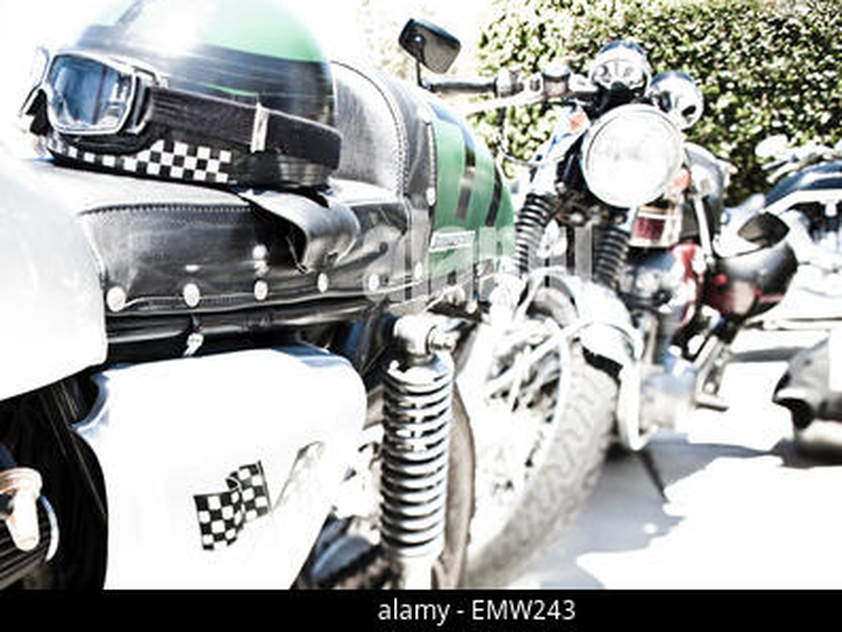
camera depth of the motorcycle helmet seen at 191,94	35.0 inches
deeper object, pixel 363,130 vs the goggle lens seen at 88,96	pixel 363,130
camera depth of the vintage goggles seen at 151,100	34.4 inches
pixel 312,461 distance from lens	37.3 inches
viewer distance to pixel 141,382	32.7 inches
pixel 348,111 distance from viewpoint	43.0 inches
